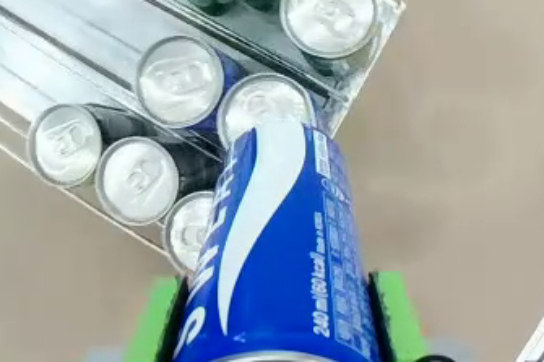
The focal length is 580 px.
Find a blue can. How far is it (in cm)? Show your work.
Location: (185, 75)
Opposite edges: (164, 123), (203, 43)
Apparent span = √((203 - 164)² + (123 - 43)²) = 89 px
Physical span ≈ 4.9 cm
Depth = focal length · physical span / apparent span = 580 · 4.9 / 89 = 31.9 cm
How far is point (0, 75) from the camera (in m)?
0.479
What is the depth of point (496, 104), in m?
0.428
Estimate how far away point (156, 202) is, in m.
0.331
